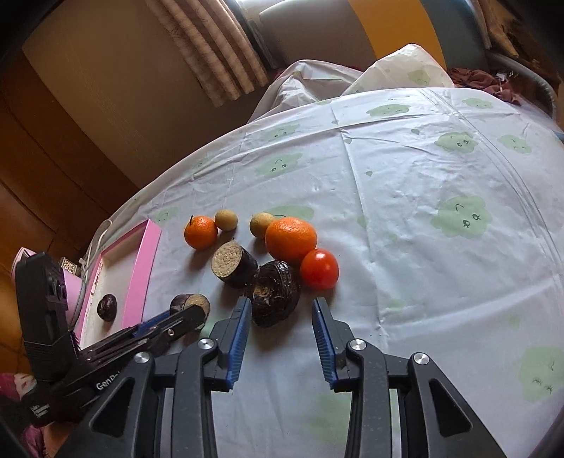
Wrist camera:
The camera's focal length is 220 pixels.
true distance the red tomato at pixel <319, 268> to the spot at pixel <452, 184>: 15.5cm.
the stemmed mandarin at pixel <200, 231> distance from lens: 22.0cm.
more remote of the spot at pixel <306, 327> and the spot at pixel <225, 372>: The spot at pixel <306, 327>.
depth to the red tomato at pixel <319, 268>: 14.2cm.
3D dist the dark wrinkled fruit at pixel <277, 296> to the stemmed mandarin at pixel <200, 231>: 12.5cm.
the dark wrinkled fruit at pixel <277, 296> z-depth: 14.0cm.
